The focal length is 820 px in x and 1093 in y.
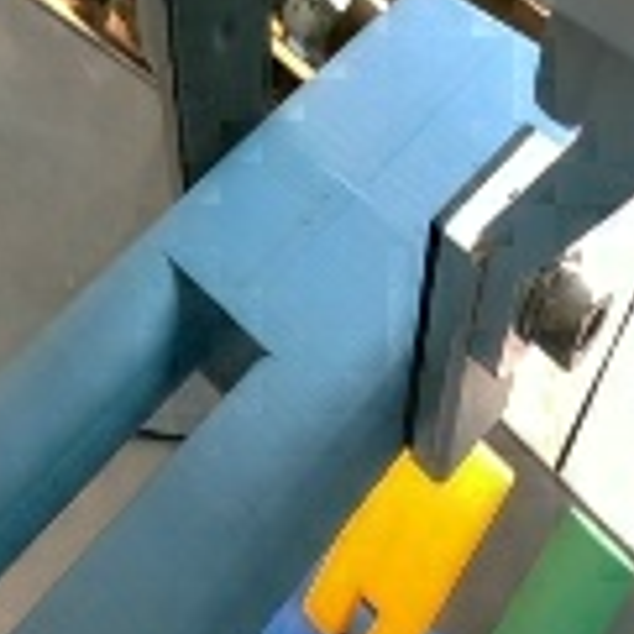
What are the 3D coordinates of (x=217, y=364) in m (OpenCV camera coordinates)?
(-0.024, 0.009, 0.194)

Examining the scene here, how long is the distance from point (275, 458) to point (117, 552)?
1.33 inches

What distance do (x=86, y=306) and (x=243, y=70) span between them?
65 millimetres

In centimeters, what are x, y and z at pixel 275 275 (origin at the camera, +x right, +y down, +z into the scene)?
(-1.0, -0.7, 18.7)

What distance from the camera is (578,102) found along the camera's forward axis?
0.15 metres

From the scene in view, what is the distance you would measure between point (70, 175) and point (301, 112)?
1.174ft

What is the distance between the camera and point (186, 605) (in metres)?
0.15

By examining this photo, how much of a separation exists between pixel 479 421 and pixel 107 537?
81 millimetres

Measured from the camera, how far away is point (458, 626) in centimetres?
53.0

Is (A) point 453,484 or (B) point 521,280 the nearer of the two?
(B) point 521,280

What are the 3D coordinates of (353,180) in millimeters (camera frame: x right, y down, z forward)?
(9, -24, 202)

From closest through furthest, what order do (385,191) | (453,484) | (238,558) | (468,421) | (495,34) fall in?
(238,558), (468,421), (385,191), (495,34), (453,484)

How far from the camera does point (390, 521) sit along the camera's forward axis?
0.38m

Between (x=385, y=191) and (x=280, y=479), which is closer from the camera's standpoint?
(x=280, y=479)

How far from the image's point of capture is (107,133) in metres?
0.58

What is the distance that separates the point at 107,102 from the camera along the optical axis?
1.924 feet

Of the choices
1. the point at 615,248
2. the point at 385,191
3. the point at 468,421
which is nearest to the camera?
the point at 468,421

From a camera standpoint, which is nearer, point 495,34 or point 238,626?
point 238,626

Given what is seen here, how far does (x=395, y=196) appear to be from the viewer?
0.20 m

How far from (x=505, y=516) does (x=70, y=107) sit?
0.35m

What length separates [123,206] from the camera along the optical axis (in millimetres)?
581

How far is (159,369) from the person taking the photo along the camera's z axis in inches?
7.45
